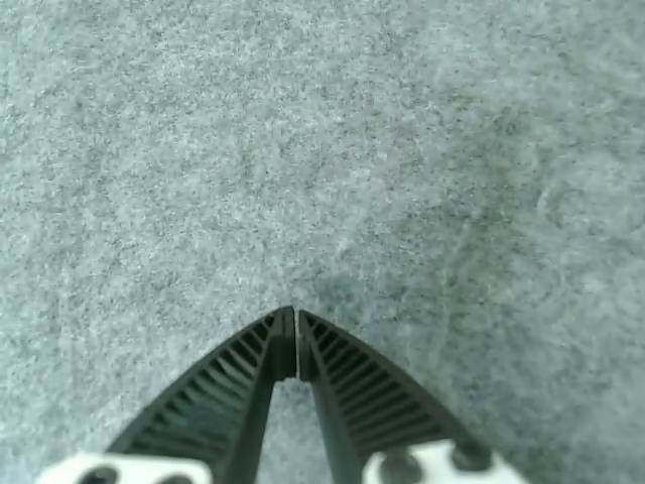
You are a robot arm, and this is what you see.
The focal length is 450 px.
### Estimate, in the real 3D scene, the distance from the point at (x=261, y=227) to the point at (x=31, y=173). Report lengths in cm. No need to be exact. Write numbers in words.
Ten centimetres

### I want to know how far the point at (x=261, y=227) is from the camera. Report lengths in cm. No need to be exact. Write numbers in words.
Seventeen centimetres

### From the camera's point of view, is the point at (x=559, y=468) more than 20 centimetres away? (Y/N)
N

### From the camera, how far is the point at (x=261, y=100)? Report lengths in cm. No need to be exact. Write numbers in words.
Nineteen centimetres

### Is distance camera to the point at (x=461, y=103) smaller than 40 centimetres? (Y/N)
Y

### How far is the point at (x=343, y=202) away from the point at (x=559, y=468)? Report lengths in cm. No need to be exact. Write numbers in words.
Eleven centimetres

